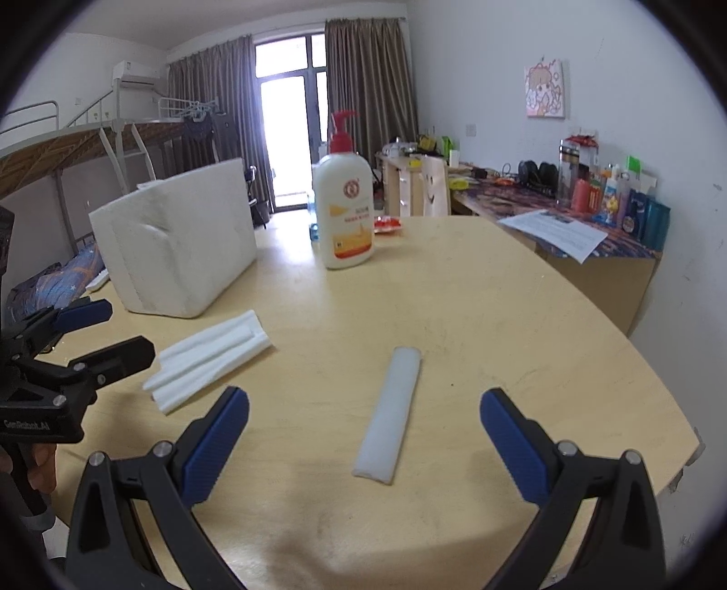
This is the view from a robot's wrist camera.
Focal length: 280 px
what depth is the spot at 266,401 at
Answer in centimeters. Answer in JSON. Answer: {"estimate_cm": 18.7}
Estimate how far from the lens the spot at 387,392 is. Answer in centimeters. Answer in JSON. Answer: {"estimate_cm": 18.4}
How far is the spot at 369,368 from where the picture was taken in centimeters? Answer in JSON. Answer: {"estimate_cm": 21.2}
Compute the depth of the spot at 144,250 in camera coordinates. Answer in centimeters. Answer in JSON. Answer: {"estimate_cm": 23.1}
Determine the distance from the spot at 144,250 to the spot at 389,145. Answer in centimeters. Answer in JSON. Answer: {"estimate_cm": 294.0}
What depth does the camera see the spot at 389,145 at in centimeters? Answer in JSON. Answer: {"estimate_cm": 259.3}
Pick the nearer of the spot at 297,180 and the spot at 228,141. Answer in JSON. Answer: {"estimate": "spot at 228,141"}
